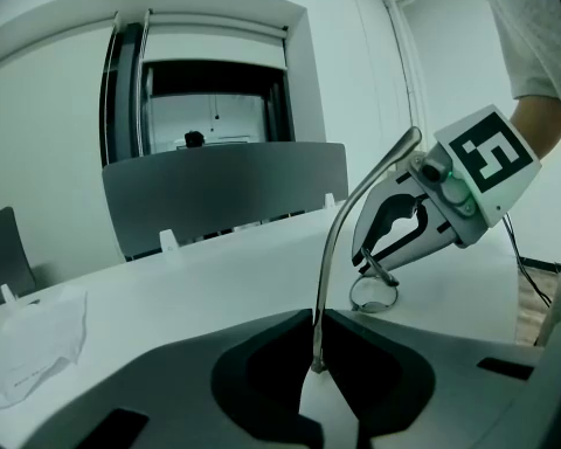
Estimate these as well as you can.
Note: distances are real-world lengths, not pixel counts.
The vector from point 408,105 to point 212,313 has a length of 1889 millimetres.
Looking through the camera, point 291,247 is about 372 millimetres away.
The estimated depth of point 297,76 from the camera is 771 millimetres.
Point 212,313 sits 208 millimetres from the camera.
From the lens, point 408,105 is about 1116 millimetres away.
